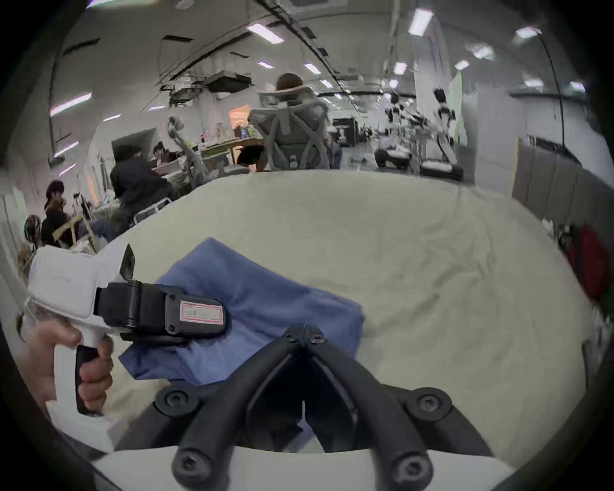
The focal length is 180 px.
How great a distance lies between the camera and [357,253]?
1.063 feet

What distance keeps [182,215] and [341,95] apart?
292.77 inches

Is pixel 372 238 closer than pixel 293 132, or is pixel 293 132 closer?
pixel 372 238

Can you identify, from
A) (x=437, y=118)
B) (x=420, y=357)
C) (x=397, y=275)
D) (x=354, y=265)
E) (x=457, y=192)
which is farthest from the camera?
(x=437, y=118)

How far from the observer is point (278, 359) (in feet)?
0.24

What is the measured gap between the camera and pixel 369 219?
0.43 metres

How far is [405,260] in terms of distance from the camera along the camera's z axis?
29.5cm

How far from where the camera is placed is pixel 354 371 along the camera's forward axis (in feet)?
0.20

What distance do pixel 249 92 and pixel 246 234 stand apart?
7489mm

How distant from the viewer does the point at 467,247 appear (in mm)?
298

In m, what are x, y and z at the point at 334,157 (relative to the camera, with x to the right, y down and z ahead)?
(0.258, -0.837, 1.582)

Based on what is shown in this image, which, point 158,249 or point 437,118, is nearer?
point 158,249

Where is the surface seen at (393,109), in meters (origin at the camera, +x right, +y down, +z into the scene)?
(1.575, -2.481, 2.463)

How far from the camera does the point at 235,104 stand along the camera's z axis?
209.14 inches

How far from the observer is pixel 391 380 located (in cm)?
14.2

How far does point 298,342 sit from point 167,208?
40.00 inches

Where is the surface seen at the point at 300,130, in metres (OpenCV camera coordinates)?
(-0.044, -0.736, 1.013)

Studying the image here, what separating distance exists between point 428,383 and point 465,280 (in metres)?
0.20

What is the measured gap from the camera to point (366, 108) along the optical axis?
5.27 m

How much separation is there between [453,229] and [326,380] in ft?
1.58

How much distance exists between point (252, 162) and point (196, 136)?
5.32 m

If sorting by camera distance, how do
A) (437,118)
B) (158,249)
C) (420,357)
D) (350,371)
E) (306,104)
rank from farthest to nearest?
(437,118) → (306,104) → (158,249) → (420,357) → (350,371)
